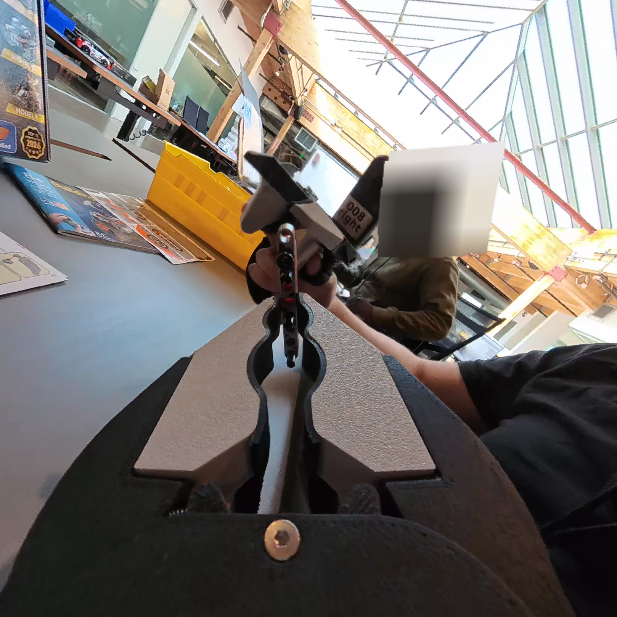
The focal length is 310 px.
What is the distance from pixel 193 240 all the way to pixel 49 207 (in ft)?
0.789

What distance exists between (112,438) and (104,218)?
1.298ft

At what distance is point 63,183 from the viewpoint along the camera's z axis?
1.227 ft

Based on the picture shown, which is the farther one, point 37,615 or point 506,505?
point 506,505

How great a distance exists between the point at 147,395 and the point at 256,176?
154.6 cm

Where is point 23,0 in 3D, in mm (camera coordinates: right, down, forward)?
(-264, -282, 285)

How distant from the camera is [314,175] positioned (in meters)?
4.002

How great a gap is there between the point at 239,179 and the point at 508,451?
1328mm

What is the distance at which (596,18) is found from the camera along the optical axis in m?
4.658

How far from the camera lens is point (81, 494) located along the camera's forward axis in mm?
56

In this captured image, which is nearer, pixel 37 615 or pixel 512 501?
pixel 37 615

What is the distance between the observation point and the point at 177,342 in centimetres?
27.2

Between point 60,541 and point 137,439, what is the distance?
21mm

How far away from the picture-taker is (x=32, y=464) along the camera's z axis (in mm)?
128

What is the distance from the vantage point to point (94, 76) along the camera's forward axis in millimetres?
1991

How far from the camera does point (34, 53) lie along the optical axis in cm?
30.5

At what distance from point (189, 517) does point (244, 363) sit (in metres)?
0.045

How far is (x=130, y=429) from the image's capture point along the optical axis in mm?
69

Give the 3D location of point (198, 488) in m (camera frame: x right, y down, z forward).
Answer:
(-0.022, 0.036, 0.058)

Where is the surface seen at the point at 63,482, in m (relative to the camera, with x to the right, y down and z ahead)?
(-0.050, 0.036, 0.058)
